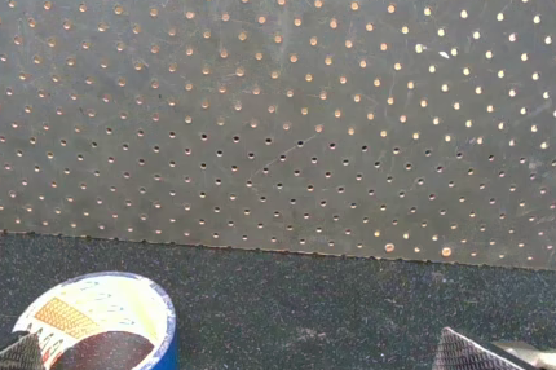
To line the gripper up with the tape roll at column 104, row 349, it should move ninety-three millimetres left and one hundred forty-three millimetres down.
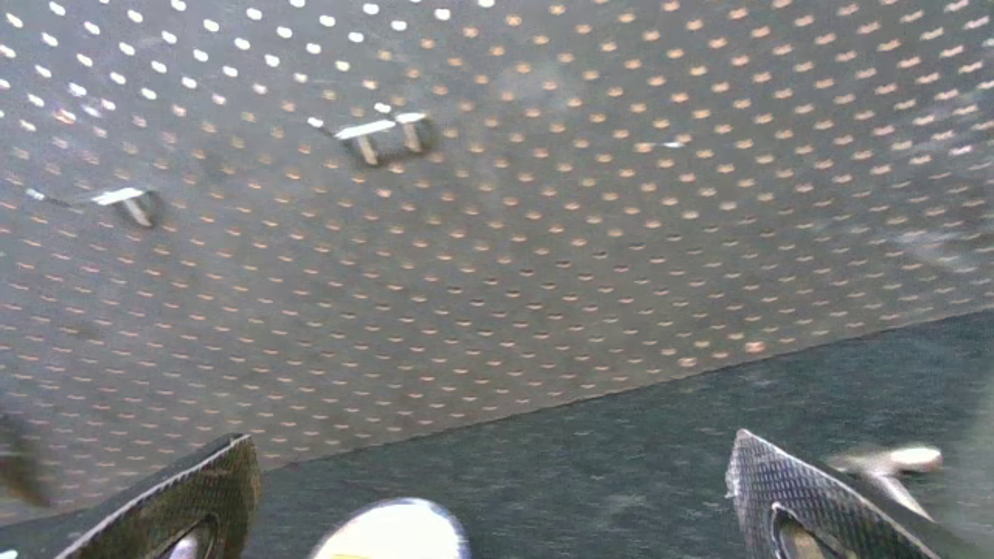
To line the gripper up with the tape roll at column 389, row 533, it should move sixty-four millimetres left and one hundred ninety-three millimetres down.
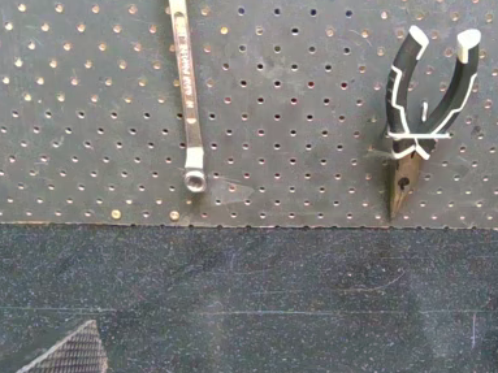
To line the gripper up with the long silver wrench at column 186, row 69, it should move ninety-five millimetres left and fourteen millimetres up.
